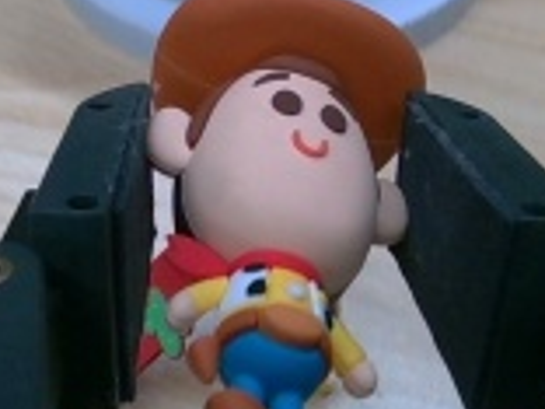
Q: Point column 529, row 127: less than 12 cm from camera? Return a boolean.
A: false
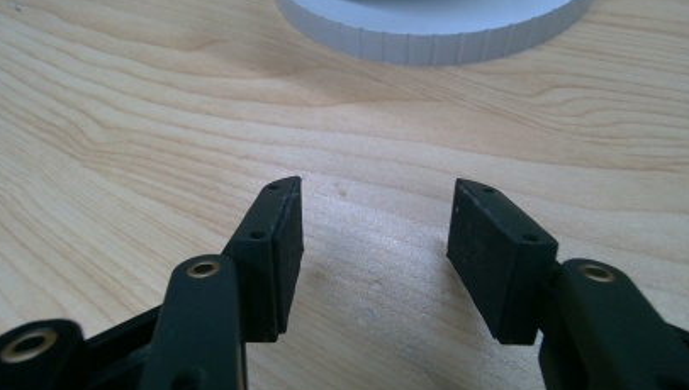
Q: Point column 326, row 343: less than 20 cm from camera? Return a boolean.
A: true
